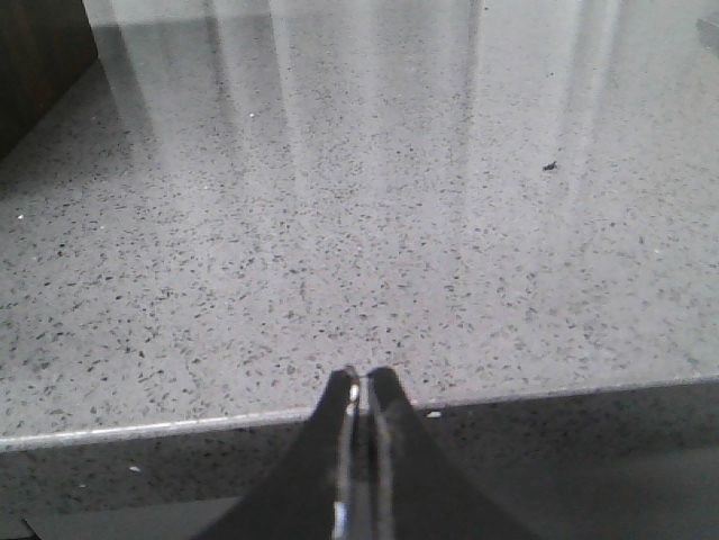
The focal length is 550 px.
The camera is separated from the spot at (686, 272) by 209 mm.
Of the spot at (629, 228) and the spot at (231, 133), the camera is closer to the spot at (629, 228).
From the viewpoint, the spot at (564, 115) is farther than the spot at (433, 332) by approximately 139 mm.
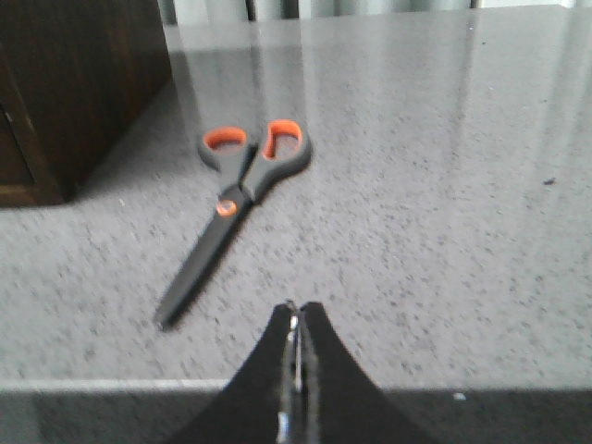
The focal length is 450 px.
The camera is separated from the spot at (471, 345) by 175 mm.
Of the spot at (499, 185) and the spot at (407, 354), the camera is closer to the spot at (407, 354).
